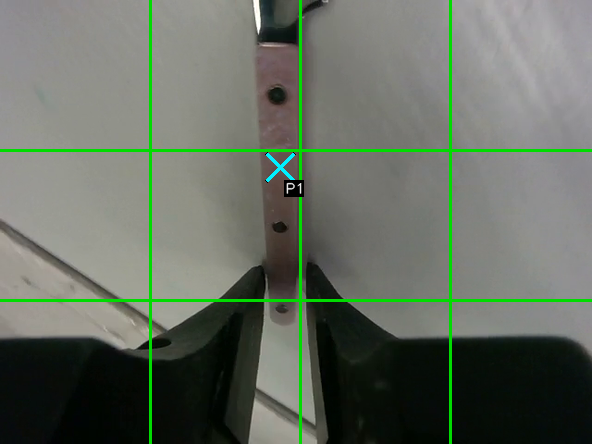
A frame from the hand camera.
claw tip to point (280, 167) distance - 53 millimeters
